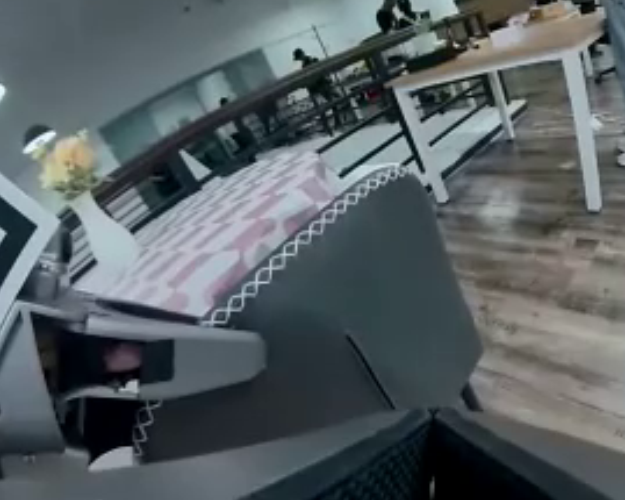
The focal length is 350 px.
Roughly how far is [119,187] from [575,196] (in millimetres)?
1944

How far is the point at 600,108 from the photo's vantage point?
1.864 metres

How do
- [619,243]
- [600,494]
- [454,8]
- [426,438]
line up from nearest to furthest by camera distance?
[600,494] → [426,438] → [619,243] → [454,8]

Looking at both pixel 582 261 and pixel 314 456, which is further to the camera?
pixel 582 261

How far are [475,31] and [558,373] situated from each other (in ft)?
9.097

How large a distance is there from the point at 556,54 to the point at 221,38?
5568 mm

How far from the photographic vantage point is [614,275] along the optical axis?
0.872m

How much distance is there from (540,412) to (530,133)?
2.104 m

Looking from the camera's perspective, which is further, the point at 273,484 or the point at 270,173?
the point at 270,173

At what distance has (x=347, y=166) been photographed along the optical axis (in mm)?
2034

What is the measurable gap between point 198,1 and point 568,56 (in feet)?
19.116

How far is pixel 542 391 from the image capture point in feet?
2.526

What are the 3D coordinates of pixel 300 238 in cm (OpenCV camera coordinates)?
(-0.8, -0.8, 25.5)

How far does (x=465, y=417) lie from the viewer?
0.090m

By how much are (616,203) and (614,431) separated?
1033 mm

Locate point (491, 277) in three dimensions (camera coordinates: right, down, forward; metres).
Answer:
(0.675, 0.115, 1.224)

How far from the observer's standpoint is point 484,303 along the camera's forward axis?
114.9cm

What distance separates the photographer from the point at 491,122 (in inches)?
94.63

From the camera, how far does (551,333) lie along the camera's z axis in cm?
88.2

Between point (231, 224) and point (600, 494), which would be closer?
point (600, 494)

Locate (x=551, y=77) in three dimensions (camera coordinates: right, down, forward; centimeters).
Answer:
(247.2, -192.1, 293.9)

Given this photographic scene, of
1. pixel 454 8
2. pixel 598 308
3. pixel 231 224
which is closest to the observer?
pixel 231 224

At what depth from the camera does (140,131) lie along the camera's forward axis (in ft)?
17.291
